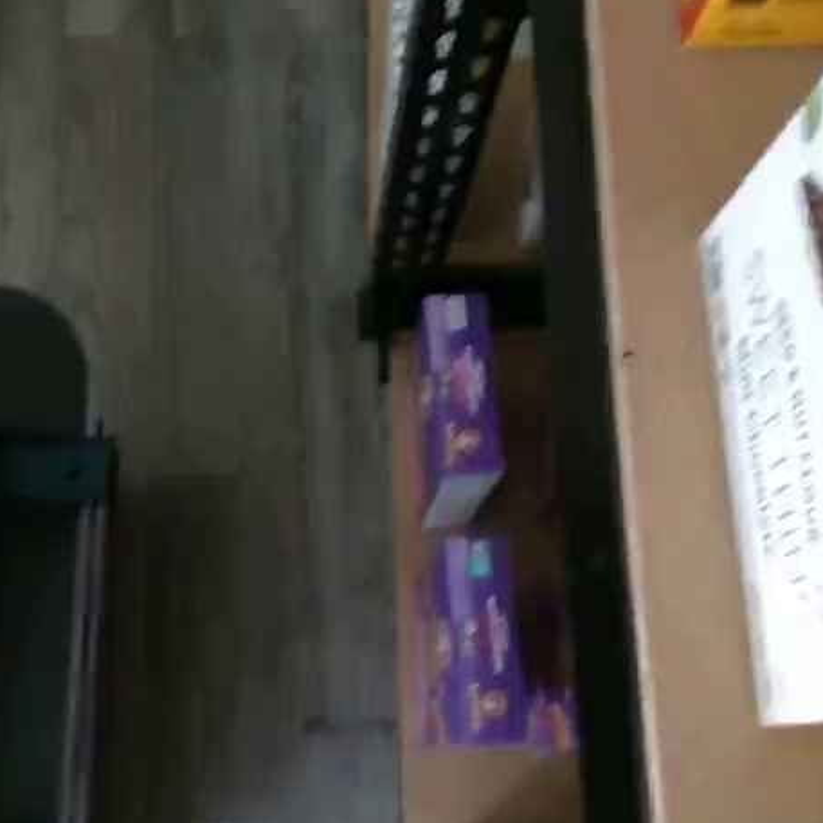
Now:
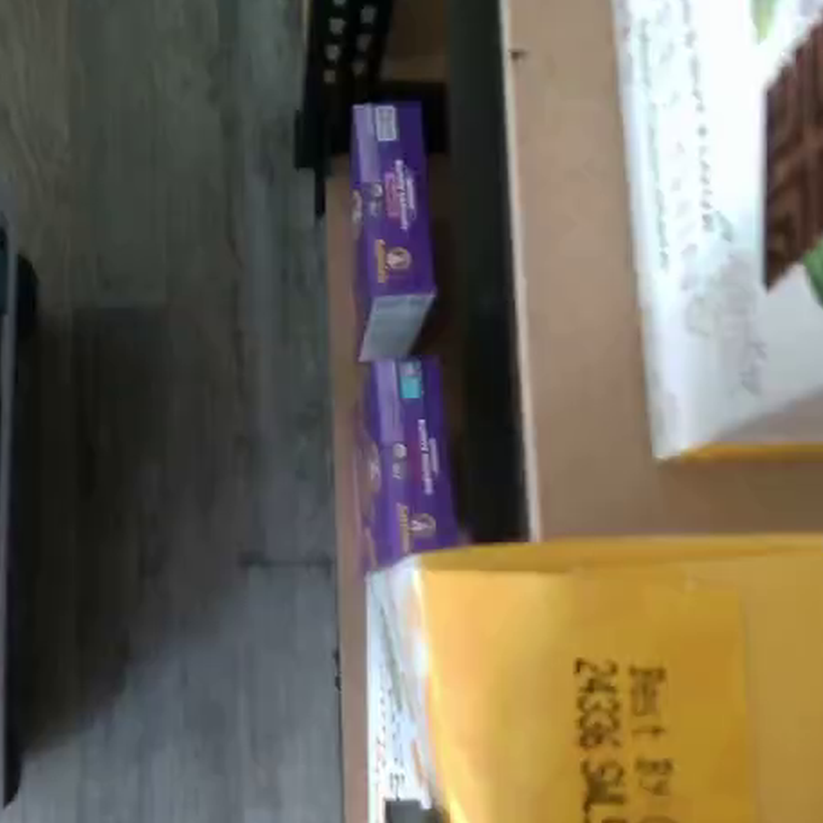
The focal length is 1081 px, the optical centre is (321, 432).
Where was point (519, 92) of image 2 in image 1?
[627, 387]
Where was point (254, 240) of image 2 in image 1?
[320, 410]
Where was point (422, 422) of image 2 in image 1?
[492, 599]
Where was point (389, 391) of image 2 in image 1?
[460, 571]
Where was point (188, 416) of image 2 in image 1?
[256, 581]
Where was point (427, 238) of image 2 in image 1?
[495, 424]
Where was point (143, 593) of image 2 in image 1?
[211, 759]
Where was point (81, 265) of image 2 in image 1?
[156, 435]
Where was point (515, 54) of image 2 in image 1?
[627, 354]
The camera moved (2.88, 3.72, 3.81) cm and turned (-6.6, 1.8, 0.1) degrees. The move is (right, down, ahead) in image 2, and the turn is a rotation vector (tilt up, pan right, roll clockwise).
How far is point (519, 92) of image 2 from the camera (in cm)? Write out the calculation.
Match in image 1: (627, 387)
Lens distortion: small
Corrected for the turn = (627, 387) rotated by (6.6, -1.8, -0.1) degrees = (594, 261)
Disparity in y = 261 − 92 = 169 px
Pixels from centre = 261 − 432 = -171 px
Depth = (focal length × move down − pixels from centre × move ahead) / disparity = (1081 × 3.72 − (-171) × 3.81) / 169 = (4021.32 − (-651.51)) / 169 = 4672.83 / 169 = 27.6 cm
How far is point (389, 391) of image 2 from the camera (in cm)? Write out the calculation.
Match in image 1: (460, 571)
Lens distortion: small
Corrected for the turn = (460, 571) rotated by (6.6, -1.8, -0.1) degrees = (425, 445)
Disparity in y = 445 − 391 = 54 px
Pixels from centre = 445 − 432 = 13 px
Depth = (focal length × move down − pixels from centre × move ahead) / disparity = (1081 × 3.72 − 13 × 3.81) / 54 = (4021.32 − 49.53) / 54 = 3971.79 / 54 = 73.6 cm
